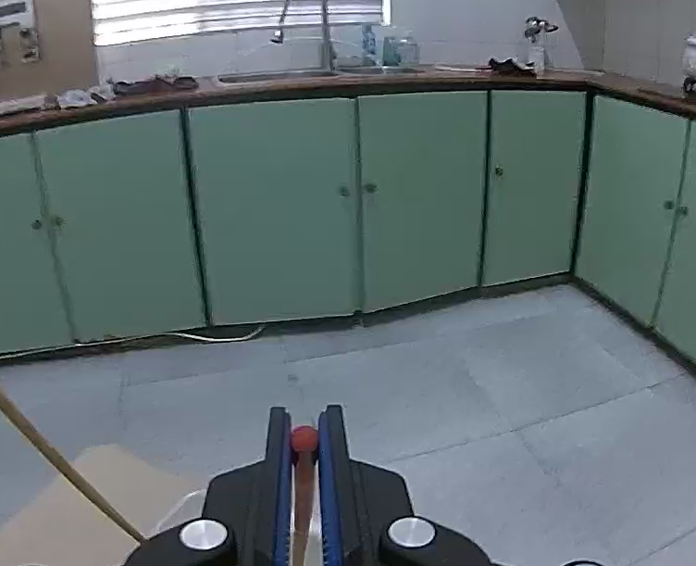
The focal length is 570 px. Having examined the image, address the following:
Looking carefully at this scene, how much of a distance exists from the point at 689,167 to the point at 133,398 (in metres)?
1.74

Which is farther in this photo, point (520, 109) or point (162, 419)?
point (520, 109)

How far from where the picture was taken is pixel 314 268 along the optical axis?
1742mm

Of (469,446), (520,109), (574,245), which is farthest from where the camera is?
(574,245)

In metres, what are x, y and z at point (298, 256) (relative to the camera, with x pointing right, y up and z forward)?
(-0.149, 0.081, 1.714)

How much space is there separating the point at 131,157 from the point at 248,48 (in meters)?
0.74

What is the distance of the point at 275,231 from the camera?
1665 mm

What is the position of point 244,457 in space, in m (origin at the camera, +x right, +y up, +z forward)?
(-0.242, -0.417, 1.302)

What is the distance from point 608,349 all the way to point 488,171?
702mm

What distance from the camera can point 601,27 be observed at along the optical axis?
7.557 feet

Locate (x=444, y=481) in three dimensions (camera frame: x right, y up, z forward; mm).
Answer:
(225, -450, 1232)

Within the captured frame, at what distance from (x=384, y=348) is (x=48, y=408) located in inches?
40.18

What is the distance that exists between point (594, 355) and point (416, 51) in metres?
1.30

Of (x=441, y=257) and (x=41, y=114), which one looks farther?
(x=441, y=257)

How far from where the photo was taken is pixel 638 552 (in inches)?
38.92

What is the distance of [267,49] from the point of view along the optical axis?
6.398ft

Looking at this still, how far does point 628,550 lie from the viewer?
995mm

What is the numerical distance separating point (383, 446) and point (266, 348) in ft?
1.85

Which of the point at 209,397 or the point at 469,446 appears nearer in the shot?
the point at 469,446

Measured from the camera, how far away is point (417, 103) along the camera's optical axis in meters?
1.63

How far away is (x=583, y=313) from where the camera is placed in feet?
6.29

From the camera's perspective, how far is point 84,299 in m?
1.59

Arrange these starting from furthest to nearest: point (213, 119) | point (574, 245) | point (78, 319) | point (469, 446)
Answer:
point (574, 245) → point (78, 319) → point (213, 119) → point (469, 446)
